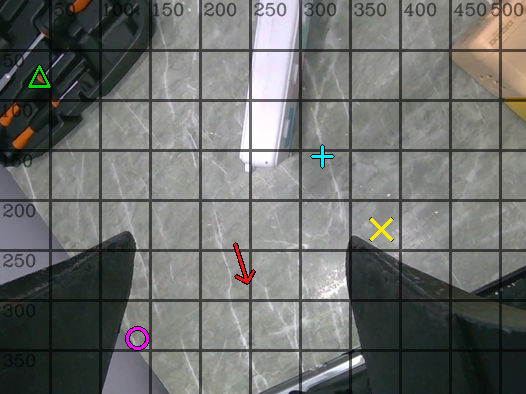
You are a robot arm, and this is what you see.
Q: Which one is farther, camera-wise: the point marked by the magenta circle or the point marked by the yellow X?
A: My answer is the point marked by the magenta circle.
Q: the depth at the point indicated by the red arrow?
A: About 38.5 centimetres from the camera.
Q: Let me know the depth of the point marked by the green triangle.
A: Its depth is about 36.8 centimetres.
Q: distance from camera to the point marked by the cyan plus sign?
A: Roughly 34.0 centimetres.
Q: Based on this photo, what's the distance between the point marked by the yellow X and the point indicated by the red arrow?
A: Around 15.0 centimetres.
